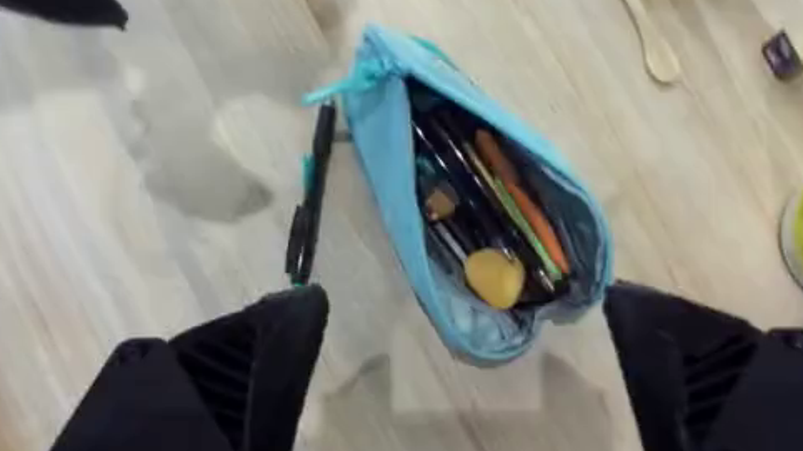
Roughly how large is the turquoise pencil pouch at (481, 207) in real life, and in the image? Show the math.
Real size: about 21.0 cm
Endpoints: (371, 27), (550, 320)
Apparent size = sqrt((550 - 371)^2 + (320 - 27)^2) = 343 px
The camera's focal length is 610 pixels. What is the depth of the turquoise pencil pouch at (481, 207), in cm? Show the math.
Distance = focal length * real size / apparent size = 610 * 21.0 / 343 = 37.3 cm
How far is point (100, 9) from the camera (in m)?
0.214
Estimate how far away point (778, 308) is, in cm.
44.4
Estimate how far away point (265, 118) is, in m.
0.430
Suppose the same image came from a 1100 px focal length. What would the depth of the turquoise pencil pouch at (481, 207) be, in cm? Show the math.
Distance = focal length * real size / apparent size = 1100 * 21.0 / 343 = 67.3 cm
